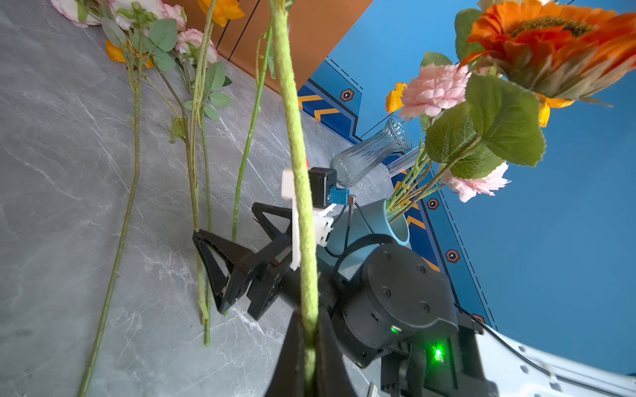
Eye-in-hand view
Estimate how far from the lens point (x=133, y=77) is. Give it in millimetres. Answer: Close to 375 millimetres.
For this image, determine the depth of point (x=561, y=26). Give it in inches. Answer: It's roughly 4.8 inches from the lens.
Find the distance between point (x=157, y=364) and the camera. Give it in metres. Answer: Somewhere near 0.262 metres.
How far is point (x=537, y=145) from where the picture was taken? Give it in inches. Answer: I'd say 5.9 inches.
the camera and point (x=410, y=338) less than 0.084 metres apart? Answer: no
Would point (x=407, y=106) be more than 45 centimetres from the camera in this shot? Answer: no
